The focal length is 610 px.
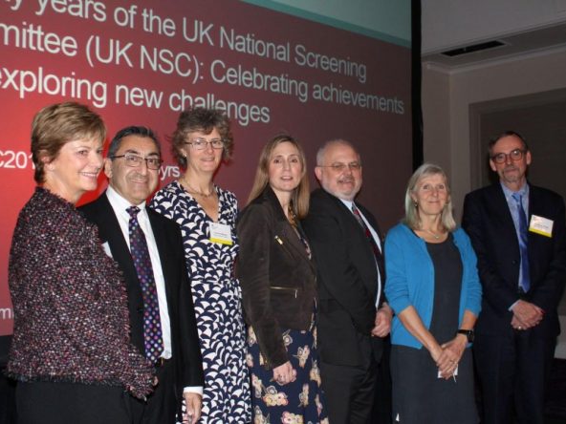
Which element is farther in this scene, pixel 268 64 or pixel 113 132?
pixel 268 64

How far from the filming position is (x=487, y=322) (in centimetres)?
352

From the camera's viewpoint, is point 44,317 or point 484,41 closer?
point 44,317

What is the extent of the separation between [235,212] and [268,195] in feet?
0.57

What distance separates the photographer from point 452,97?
8.10 m

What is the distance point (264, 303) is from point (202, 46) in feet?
6.30

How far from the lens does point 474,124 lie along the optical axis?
7.82m

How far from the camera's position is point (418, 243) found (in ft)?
10.3

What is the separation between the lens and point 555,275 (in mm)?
3507

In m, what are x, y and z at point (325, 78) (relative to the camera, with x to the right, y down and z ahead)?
(0.32, -1.01, 4.67)

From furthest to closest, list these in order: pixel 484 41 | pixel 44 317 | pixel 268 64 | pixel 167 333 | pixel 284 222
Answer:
pixel 484 41 > pixel 268 64 > pixel 284 222 > pixel 167 333 > pixel 44 317

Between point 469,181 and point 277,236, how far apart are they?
18.4ft

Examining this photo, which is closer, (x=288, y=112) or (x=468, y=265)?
(x=468, y=265)

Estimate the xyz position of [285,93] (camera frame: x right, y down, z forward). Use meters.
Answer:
(0.02, -0.84, 4.36)

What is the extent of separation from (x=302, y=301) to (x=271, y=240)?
0.31 m

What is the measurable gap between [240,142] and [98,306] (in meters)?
2.47

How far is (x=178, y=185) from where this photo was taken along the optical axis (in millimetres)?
2721

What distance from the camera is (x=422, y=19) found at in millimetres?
6988

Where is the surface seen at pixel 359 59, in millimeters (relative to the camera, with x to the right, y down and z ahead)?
(622, -1232, 4964)

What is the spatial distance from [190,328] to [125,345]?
589 mm

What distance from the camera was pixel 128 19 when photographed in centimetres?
349

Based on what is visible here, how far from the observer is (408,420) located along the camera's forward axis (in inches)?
119

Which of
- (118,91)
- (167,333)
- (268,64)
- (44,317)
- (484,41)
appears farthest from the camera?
(484,41)
